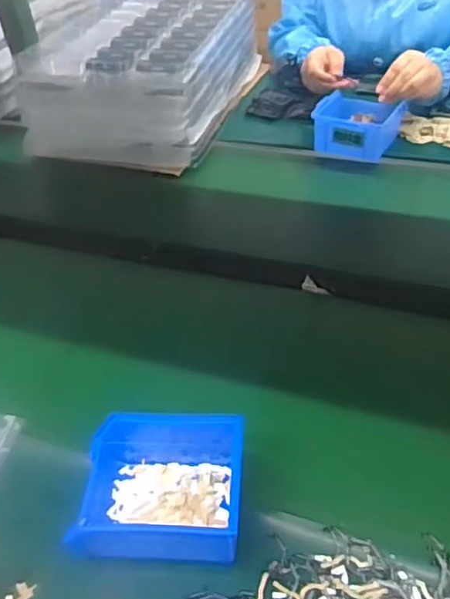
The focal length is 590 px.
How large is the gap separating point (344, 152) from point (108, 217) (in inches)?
17.09

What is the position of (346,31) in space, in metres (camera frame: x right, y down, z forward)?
(0.245, -0.539, 1.189)

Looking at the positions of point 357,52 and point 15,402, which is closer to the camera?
point 15,402

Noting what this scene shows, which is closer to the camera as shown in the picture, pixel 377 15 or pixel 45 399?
pixel 45 399

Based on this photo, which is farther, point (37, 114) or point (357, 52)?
point (357, 52)

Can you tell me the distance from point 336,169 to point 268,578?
68.3 cm

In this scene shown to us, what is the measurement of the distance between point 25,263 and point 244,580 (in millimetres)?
831

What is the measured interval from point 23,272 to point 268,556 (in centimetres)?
81.3

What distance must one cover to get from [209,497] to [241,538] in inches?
1.75

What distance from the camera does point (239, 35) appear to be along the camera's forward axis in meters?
1.123

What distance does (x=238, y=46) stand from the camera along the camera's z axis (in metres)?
1.131

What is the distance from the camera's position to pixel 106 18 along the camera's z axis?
114.6 cm

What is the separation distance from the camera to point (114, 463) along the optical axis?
53.8 centimetres

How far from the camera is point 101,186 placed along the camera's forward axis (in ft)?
3.454

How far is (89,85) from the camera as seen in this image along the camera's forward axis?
2.968 ft

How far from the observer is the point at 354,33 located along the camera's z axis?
1.181m

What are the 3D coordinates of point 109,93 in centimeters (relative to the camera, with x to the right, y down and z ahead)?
(-17.8, -31.8, 91.1)

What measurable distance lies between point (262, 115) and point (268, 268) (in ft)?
1.543

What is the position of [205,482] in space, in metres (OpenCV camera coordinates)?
(-0.017, 0.163, 0.520)

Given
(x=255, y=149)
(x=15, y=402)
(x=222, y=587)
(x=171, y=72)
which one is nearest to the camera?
(x=222, y=587)

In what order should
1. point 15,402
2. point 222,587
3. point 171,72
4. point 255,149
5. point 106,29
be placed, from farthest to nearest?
point 106,29
point 255,149
point 171,72
point 15,402
point 222,587

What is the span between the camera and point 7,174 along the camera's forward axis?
1.089 meters

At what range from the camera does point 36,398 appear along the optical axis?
26.72 inches
